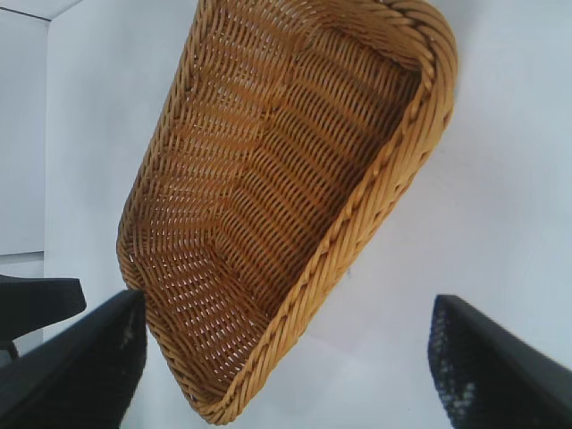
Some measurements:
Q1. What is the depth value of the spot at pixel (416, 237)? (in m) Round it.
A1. 0.28

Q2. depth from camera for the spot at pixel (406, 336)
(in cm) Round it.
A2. 29

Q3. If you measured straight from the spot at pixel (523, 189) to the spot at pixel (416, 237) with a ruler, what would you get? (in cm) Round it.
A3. 6

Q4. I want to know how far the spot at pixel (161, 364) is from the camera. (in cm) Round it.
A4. 48

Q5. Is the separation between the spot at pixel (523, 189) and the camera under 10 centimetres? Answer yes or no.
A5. No

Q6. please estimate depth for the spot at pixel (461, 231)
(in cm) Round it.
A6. 26

